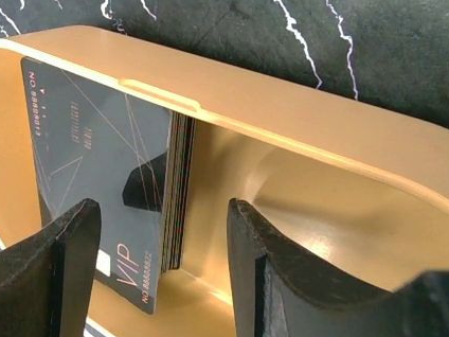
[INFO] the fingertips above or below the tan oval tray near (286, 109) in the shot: below
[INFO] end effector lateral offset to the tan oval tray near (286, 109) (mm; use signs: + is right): +32
